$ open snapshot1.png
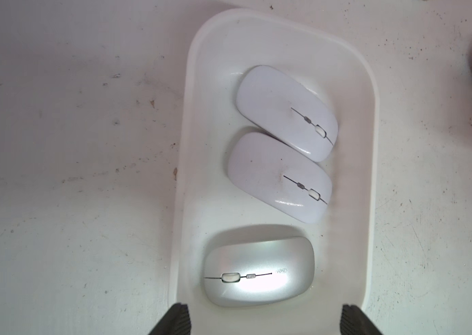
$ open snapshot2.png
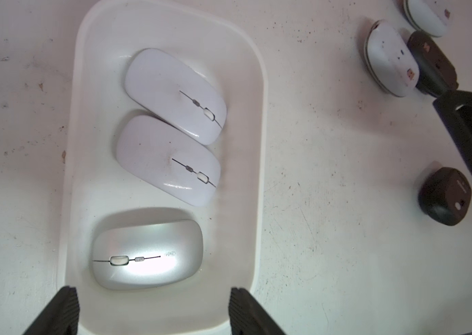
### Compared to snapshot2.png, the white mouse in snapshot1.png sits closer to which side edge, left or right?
right

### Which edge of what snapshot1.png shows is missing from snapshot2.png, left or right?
left

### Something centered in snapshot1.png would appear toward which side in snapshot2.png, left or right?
left

